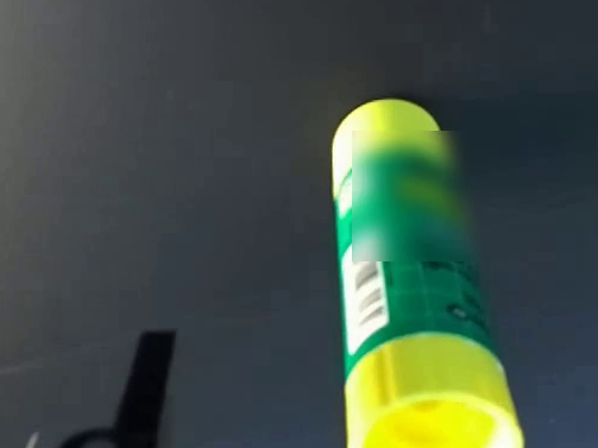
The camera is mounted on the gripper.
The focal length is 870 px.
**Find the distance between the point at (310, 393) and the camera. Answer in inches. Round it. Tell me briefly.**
The point at (310, 393) sits about 12in away.

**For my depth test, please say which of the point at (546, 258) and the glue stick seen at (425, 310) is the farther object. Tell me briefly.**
I think the point at (546, 258).

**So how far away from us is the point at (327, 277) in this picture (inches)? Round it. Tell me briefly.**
That's 11in.

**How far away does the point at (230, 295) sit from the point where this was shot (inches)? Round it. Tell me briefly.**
Somewhere near 11in.

